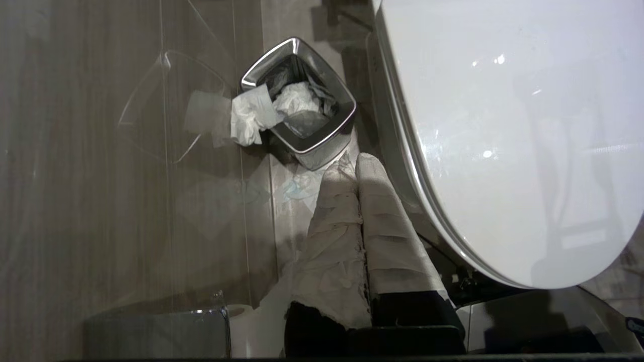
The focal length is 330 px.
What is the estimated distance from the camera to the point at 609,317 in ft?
2.06

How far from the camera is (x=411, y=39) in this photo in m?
0.52

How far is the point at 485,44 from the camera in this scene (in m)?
0.51

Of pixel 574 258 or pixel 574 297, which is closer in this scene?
pixel 574 258

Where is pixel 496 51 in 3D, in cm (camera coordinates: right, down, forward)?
(27.5, -21.1, 50.8)

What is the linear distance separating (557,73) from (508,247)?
28.1cm

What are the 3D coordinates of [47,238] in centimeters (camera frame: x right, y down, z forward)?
(-17.8, 3.4, 21.0)

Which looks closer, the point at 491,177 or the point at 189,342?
the point at 189,342

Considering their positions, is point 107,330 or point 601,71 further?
point 601,71

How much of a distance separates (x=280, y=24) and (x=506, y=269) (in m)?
0.91

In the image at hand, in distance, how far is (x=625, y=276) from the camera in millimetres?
883

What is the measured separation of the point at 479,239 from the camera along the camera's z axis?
1.619ft

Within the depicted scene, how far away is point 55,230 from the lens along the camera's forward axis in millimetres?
217

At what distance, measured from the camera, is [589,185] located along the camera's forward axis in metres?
0.49

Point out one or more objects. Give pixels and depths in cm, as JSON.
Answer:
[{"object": "steel waste bin", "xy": [302, 106], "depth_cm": 80.4}]

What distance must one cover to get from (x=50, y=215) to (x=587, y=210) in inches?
25.47

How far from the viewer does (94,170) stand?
257mm

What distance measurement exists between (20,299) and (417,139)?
47.5 centimetres
